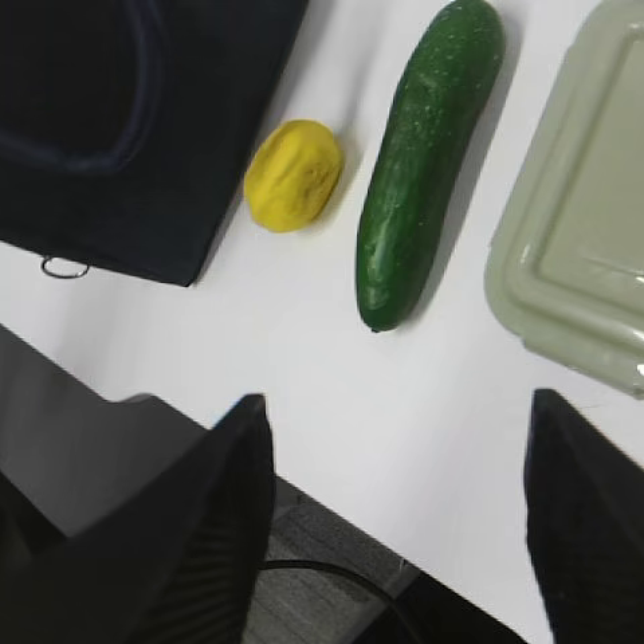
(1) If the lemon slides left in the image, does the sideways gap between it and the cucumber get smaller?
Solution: No.
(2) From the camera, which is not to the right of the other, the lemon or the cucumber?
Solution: The lemon.
